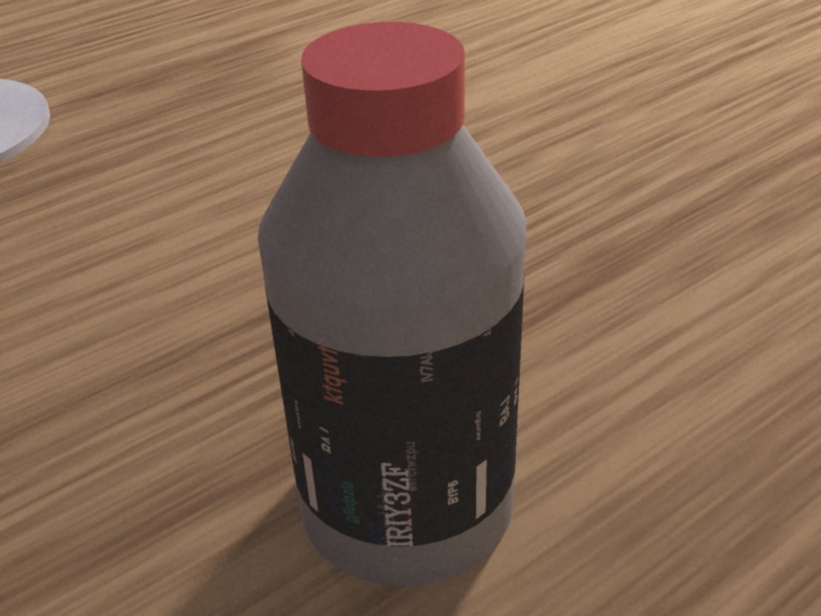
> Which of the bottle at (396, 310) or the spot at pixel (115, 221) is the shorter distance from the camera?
The bottle at (396, 310).
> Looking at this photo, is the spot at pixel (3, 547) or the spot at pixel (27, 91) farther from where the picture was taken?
The spot at pixel (27, 91).
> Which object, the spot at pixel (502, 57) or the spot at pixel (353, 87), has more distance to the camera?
The spot at pixel (502, 57).
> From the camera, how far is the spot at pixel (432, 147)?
17.8 centimetres.
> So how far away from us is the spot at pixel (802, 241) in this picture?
33.9 centimetres.
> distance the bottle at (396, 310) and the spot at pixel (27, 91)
32.9 centimetres.
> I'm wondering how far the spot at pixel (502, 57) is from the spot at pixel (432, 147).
30.4 centimetres.
